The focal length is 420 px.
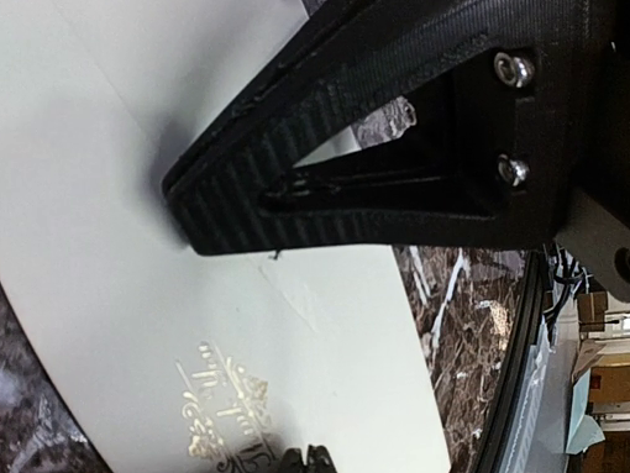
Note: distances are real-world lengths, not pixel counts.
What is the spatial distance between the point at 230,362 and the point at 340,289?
4.3cm

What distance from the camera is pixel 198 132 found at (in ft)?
0.288

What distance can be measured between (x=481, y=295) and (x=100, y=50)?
216mm

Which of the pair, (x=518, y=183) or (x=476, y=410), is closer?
(x=518, y=183)

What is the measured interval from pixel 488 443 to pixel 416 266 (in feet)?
0.473

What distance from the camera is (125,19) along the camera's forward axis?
2.94 inches

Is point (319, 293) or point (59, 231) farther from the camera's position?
point (319, 293)

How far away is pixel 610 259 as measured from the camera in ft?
0.241

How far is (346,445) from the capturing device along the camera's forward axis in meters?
0.111

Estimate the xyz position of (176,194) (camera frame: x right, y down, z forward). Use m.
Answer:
(-0.024, -0.007, 0.070)

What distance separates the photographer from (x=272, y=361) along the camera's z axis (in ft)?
0.311

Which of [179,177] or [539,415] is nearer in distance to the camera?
[179,177]

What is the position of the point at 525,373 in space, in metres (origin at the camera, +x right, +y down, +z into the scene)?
(0.170, 0.109, 0.301)

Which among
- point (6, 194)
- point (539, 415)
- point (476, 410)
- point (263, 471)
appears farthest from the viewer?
point (539, 415)

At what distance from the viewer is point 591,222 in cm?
7.6

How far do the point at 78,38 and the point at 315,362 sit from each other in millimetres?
93

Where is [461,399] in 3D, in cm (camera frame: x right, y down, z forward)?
(7.2, 7.9, 18.8)

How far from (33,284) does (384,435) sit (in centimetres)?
11.4

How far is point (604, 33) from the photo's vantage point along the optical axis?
5.6 centimetres

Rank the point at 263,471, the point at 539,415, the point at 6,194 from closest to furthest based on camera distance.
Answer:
the point at 6,194, the point at 263,471, the point at 539,415

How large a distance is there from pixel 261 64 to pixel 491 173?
0.212ft

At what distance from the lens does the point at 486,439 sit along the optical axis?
219 mm

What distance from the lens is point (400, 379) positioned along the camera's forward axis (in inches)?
5.48
